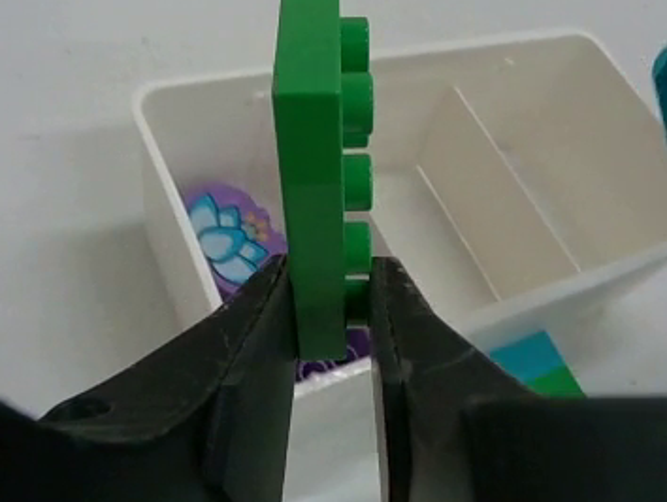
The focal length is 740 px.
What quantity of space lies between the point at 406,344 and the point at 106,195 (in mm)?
302

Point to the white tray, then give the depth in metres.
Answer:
[159,182], 0.278 metres

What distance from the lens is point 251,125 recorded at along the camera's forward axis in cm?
33.9

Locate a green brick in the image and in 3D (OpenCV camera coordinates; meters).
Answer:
[309,144], at (-0.003, -0.015, 0.106)

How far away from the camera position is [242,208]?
13.67 inches

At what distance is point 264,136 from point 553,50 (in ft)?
0.568

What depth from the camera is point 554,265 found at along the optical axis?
0.351m

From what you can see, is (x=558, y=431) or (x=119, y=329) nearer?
(x=558, y=431)

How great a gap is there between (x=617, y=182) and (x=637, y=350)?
0.315 feet

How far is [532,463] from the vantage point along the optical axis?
0.033 m

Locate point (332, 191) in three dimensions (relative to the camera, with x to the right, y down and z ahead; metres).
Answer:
(0.000, -0.009, 0.113)

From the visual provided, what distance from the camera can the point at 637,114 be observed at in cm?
38.6

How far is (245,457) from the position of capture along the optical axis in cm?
8.5

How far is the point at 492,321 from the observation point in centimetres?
27.9

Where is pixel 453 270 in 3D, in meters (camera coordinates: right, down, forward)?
(0.065, 0.010, 0.399)

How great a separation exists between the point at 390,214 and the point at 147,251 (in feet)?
0.432

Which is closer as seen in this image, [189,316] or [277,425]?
[277,425]

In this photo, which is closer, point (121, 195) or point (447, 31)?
point (121, 195)

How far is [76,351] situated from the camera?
325 millimetres
